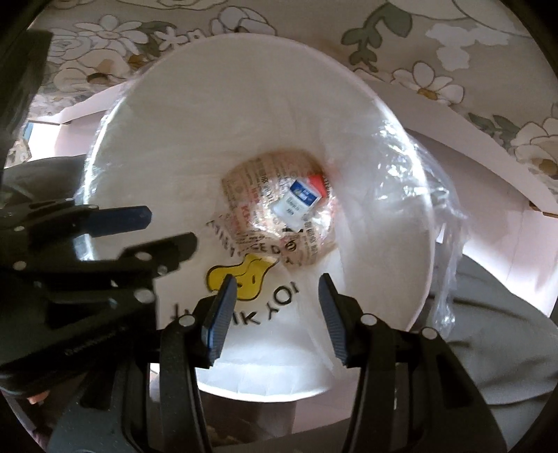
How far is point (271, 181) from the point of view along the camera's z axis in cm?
37.0

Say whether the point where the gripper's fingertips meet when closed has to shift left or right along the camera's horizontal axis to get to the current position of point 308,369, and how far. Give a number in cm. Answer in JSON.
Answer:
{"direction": "right", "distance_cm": 2.2}

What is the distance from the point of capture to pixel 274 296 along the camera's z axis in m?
0.207

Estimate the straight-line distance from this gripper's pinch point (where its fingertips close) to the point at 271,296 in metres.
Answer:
0.089

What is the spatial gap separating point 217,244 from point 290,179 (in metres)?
0.164

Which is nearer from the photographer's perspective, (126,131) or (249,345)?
(126,131)

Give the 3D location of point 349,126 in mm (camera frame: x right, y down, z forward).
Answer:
(43, -60, 110)

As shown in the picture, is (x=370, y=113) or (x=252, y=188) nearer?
(x=370, y=113)

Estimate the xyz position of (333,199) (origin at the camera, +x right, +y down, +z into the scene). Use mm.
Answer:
(94, -48, 342)

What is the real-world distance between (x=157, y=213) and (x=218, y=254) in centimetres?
11.6

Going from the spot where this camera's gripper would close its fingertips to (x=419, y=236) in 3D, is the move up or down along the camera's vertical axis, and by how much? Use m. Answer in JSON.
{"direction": "up", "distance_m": 0.033}

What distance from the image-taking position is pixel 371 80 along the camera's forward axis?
0.321 ft

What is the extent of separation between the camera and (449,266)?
0.088m

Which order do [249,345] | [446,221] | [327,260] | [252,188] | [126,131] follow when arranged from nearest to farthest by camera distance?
[446,221]
[126,131]
[249,345]
[327,260]
[252,188]

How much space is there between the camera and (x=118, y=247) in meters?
0.156

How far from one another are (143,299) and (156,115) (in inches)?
5.81

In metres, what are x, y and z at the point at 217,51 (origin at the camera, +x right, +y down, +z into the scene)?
(-0.037, -0.109, 0.094)

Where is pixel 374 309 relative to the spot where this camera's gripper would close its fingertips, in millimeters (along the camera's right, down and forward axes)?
(64, 18, -3)

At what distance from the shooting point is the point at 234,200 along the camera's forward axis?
1.257ft

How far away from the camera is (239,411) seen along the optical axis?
19.9 centimetres

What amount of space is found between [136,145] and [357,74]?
0.175 meters

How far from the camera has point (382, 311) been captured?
4.62 inches

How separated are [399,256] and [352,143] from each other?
0.076 meters

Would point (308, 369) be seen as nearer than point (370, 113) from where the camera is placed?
No

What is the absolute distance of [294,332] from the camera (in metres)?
0.165

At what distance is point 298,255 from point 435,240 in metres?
0.274

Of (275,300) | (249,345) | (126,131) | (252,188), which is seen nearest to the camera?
(126,131)
